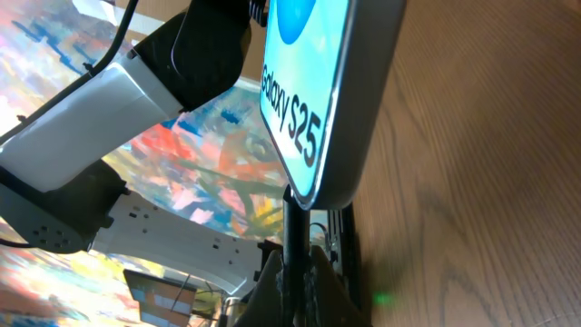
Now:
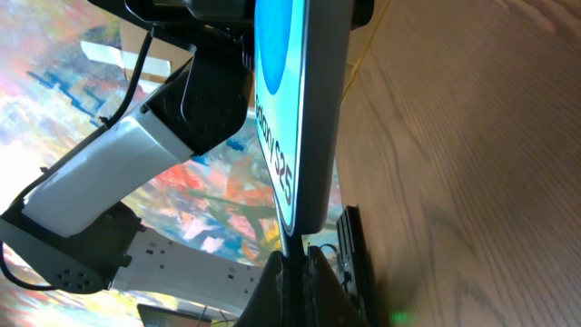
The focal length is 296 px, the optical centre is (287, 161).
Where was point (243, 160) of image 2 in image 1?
[238, 133]
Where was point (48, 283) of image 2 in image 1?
[25, 240]
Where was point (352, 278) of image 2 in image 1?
[339, 258]
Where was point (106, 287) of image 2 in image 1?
[86, 248]
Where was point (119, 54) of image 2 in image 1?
[112, 10]
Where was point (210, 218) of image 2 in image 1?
[200, 190]
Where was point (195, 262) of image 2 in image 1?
[180, 229]
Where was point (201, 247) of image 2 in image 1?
[190, 218]
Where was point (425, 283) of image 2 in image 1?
[412, 268]
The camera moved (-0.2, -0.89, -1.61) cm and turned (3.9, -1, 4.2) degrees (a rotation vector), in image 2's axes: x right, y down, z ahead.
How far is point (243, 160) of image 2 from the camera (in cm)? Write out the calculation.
Match in image 1: (238, 133)
Lens distortion: small
With the camera's turn undone = (238, 133) rotated by (-3.9, 1, -4.2) degrees = (242, 157)
Shift in y = 157 - 160 = -3 px, too small to triangulate
Depth ~ 101.4 cm
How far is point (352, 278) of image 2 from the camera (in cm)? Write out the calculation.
Match in image 1: (339, 258)
Lens distortion: small
With the camera's turn undone = (339, 258) rotated by (-3.9, 1, -4.2) degrees = (354, 277)
Shift in x = 354 - 352 = 2 px, too small to triangulate
Depth ~ 47.4 cm
